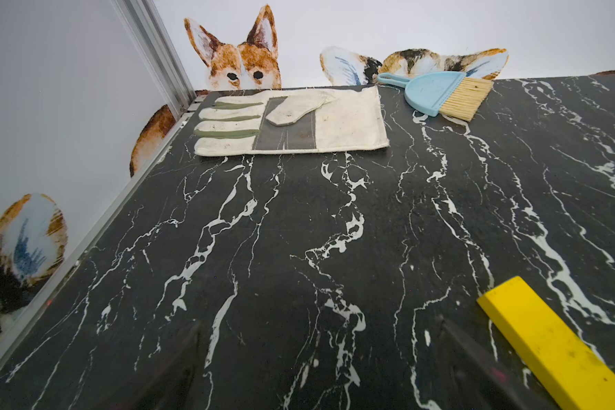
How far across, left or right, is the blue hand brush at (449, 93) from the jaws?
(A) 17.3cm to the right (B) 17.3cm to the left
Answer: A
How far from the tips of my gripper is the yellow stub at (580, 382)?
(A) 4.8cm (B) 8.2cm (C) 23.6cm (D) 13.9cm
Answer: D
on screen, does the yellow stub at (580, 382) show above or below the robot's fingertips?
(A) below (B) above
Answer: A
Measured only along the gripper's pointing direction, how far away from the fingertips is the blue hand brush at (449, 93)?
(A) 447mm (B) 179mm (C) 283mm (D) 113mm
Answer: C
